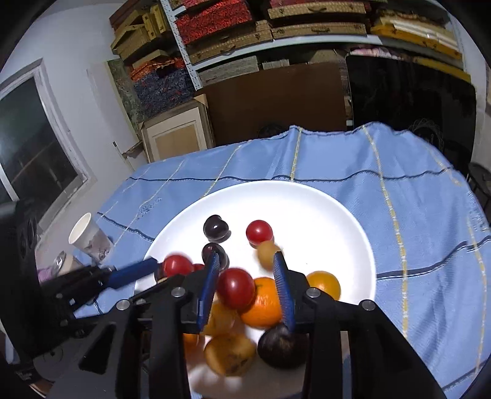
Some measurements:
Assuming they are the same real size, which would fill more of this camera's frame, the red tomato at x=236, y=288 or the paper cup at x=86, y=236?
=> The red tomato.
If air were blown at the paper cup from the photo's middle outward, which way would the paper cup be pushed, right or left?
=> Left.
If you ran a tape measure from the lens to each object, which of the red tomato at x=236, y=288 or the paper cup would give the larger reading?
=> The paper cup.
Which sideways nudge to the dark fruit at x=215, y=229 is the risky one with the paper cup nearby, right or left from the camera's view?
=> Left.
